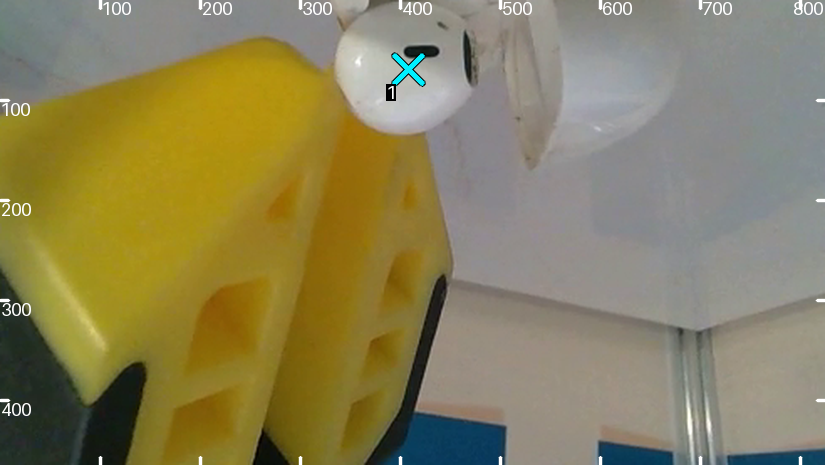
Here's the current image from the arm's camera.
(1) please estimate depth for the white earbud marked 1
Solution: 0.064 meters
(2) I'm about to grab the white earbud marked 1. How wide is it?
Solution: 0.014 meters
